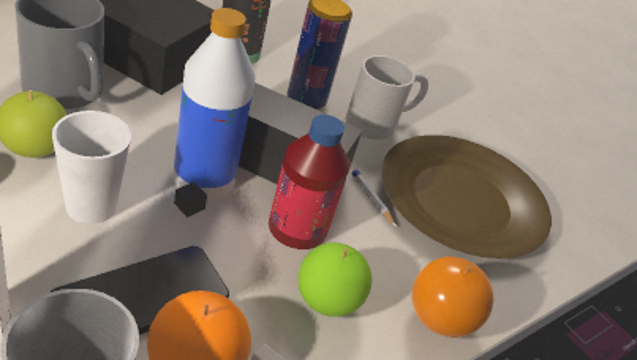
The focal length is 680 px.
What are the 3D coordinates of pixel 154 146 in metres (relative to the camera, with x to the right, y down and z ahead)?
(-0.180, -0.037, 0.741)

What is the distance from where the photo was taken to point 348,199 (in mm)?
748

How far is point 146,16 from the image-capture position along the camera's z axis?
804 mm

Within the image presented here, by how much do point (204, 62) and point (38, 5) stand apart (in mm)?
262

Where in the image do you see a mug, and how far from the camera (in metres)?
(60,49), 0.702 metres

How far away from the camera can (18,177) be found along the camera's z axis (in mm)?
663

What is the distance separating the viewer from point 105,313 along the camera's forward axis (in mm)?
461

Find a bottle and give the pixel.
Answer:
(214, 108)

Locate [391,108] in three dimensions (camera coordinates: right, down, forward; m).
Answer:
(0.086, -0.086, 0.811)

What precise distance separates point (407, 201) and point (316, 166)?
172mm

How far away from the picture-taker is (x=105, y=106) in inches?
30.38

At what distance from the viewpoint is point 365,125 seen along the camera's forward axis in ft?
2.719

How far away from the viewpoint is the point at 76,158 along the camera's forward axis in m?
0.574

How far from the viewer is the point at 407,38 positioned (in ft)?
3.452
